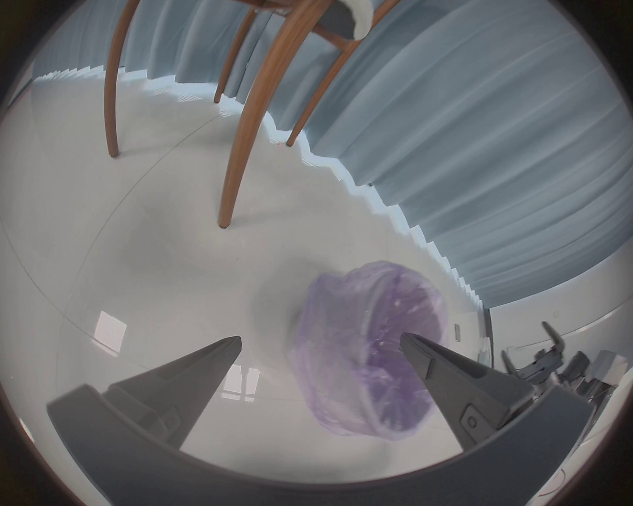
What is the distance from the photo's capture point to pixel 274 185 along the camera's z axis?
0.47m

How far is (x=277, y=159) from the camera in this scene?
51.2 cm

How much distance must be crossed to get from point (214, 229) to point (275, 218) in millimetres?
154

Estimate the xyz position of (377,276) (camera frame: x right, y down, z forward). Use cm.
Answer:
(7.6, 2.8, 20.6)

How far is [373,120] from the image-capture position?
0.49 metres

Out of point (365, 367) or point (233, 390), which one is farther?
point (233, 390)

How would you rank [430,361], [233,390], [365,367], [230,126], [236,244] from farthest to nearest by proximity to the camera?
[230,126]
[236,244]
[233,390]
[365,367]
[430,361]

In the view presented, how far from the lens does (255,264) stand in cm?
35.8

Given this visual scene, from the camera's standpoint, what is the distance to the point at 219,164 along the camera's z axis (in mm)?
388

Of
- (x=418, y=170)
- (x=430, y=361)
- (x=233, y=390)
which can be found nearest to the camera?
(x=430, y=361)

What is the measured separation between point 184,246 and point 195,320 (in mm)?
143

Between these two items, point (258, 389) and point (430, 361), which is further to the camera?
point (258, 389)

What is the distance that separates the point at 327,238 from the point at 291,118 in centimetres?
41.9

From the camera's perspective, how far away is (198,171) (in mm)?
348

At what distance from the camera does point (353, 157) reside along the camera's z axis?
0.60 meters

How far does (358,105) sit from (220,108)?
485mm

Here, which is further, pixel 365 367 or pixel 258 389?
pixel 258 389

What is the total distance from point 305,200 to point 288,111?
0.31 metres

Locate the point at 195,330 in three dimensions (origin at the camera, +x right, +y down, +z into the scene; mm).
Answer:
(-215, 138, 251)

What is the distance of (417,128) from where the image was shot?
1.348 ft

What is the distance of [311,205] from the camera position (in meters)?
0.52

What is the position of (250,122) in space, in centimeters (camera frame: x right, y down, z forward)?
(-7.7, -15.4, 16.2)

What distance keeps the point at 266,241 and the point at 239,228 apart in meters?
0.07
